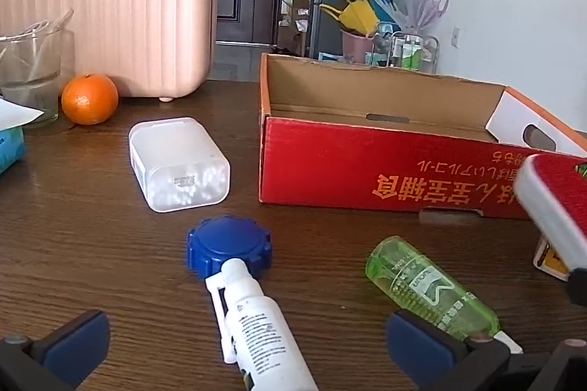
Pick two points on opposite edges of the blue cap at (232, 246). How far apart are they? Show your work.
True size: about 5.2 cm
Edge pixels: (186, 248), (272, 246)
Size in the image = sqrt((272 - 186)^2 + (248 - 246)^2) = 86 px
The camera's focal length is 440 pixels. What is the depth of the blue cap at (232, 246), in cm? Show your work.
Depth = focal length * true size / size in the image = 440 * 5.2 / 86 = 26.6 cm
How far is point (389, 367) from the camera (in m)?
0.20
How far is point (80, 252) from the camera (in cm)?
27.2
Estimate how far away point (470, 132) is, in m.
0.51
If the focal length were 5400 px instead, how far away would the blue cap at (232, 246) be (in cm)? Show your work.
Depth = focal length * true size / size in the image = 5400 * 5.2 / 86 = 326.5 cm
